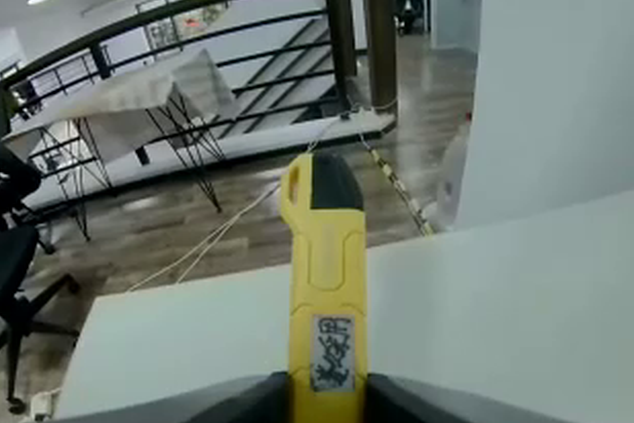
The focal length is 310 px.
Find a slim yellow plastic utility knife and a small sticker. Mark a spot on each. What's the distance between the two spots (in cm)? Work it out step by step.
Slim yellow plastic utility knife: at (319, 191), depth: about 11.4 cm
Small sticker: at (333, 331), depth: about 10.1 cm
Difference across the image: about 4.8 cm
Depth difference = 11.4 - 10.1 = 1.3 cm
Total distance = sqrt(difference across the image^2 + depth difference^2) = sqrt(4.8^2 + 1.3^2) = 5.0 cm
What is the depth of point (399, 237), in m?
1.317
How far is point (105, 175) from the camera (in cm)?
188.3
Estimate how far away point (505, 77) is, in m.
0.570
